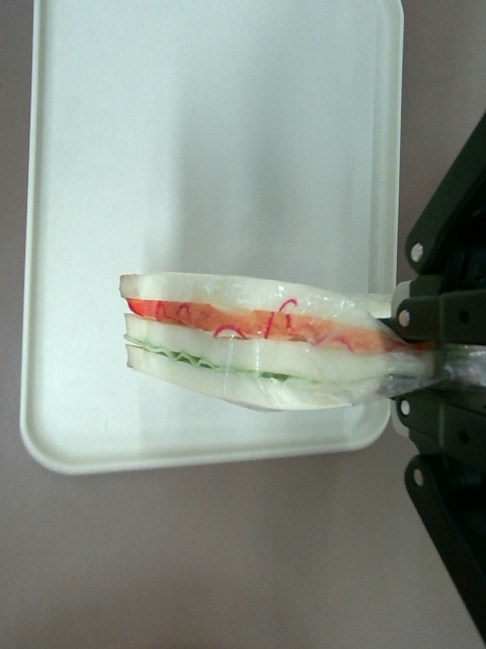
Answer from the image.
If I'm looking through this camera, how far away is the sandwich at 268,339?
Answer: 0.140m
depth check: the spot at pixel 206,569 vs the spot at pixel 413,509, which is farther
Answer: the spot at pixel 413,509
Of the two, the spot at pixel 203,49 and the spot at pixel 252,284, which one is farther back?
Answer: the spot at pixel 203,49
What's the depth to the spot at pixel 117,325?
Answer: 0.258m
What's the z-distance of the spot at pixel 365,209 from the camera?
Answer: 0.320m
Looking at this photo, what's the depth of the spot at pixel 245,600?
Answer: 0.291m
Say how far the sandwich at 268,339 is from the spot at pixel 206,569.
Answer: 0.226m
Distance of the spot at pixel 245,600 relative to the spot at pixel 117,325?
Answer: 0.225m
